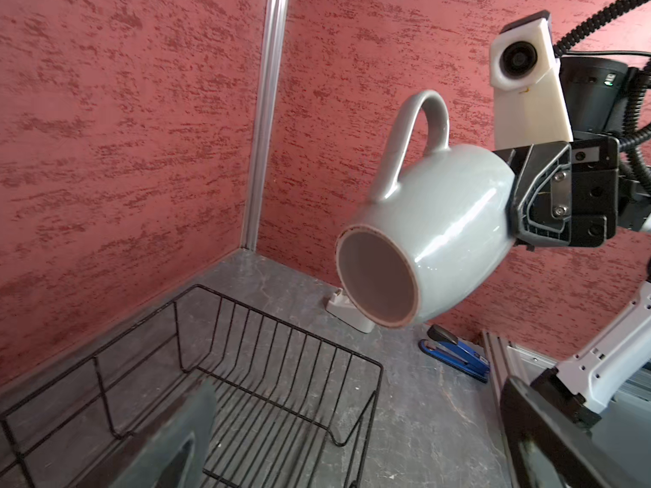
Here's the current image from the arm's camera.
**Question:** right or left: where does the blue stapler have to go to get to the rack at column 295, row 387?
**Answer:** left

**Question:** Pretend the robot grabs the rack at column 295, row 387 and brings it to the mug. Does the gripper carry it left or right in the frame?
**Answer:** right

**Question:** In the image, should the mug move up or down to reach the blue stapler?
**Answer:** down

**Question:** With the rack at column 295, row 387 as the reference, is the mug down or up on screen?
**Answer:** up

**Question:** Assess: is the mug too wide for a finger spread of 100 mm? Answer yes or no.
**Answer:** no

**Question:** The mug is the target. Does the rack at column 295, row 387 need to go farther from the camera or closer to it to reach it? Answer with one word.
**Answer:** closer

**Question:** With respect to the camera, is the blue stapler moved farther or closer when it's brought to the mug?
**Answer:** closer

